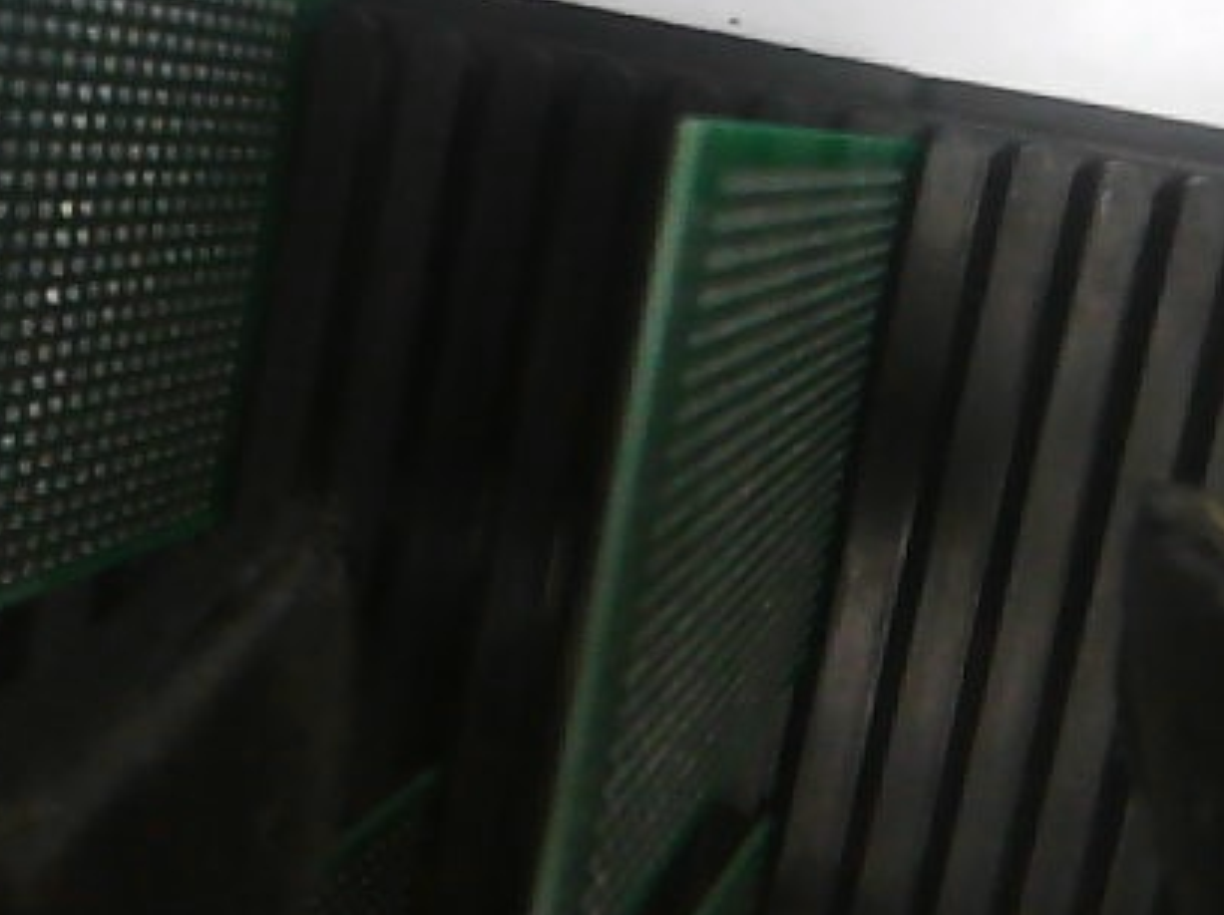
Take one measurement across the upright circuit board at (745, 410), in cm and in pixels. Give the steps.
Real size: about 6.0 cm
Edge pixels: (648, 899), (802, 131)
Size in pixels = sqrt((802 - 648)^2 + (899 - 131)^2) = 783 px
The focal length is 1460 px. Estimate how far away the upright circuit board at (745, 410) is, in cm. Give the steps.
Depth = focal length * real size / size in pixels = 1460 * 6.0 / 783 = 11.2 cm
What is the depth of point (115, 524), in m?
0.143
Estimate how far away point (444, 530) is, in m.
0.161
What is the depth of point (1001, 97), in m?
0.195
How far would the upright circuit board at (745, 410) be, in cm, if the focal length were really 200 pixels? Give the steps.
Depth = focal length * real size / size in pixels = 200 * 6.0 / 783 = 1.5 cm
